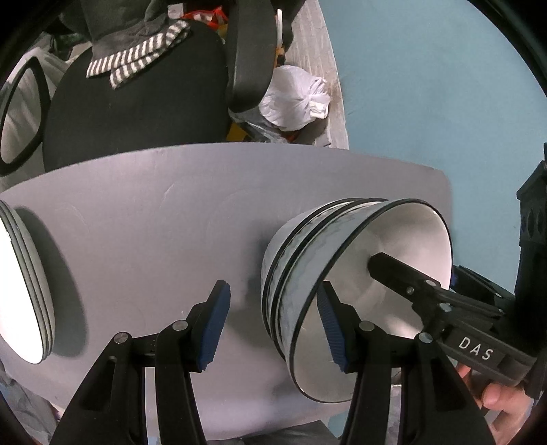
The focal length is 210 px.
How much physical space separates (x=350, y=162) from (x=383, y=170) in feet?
0.136

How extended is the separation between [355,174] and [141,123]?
1.182 ft

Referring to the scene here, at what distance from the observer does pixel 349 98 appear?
0.407m

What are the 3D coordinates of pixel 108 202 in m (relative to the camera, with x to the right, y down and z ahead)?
(-0.123, -0.020, 0.123)

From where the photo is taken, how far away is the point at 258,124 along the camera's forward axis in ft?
1.732

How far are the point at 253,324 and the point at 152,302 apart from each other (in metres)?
0.089

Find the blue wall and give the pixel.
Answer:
(427, 86)

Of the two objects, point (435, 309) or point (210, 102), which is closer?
point (435, 309)

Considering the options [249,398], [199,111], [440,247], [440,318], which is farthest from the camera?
[199,111]

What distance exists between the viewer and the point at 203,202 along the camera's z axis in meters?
0.144

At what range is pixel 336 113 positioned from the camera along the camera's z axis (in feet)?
1.533

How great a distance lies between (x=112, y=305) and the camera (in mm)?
133

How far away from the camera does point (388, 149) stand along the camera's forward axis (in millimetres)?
332

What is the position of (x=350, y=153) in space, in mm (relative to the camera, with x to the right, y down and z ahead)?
(71, -67, 168)

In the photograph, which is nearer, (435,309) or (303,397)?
(435,309)

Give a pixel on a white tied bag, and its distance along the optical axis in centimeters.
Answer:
[294,99], 44.9 centimeters

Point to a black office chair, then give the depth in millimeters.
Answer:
(137, 86), 267 millimeters

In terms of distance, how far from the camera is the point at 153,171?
130 mm

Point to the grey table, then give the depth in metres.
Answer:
[154, 212], 0.135 metres

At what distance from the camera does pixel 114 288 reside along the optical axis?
0.435 ft

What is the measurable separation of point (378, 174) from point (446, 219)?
0.522 ft
